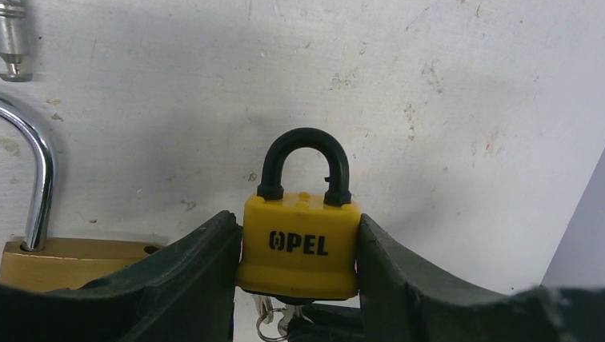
which one closer to camera, the point at column 534, row 141 or the point at column 97, row 307? point at column 97, row 307
which one closer to camera, the point at column 370, row 83 or the point at column 34, row 284? point at column 34, row 284
which one closer to camera, the point at column 480, row 209 or the point at column 281, row 4? point at column 281, row 4
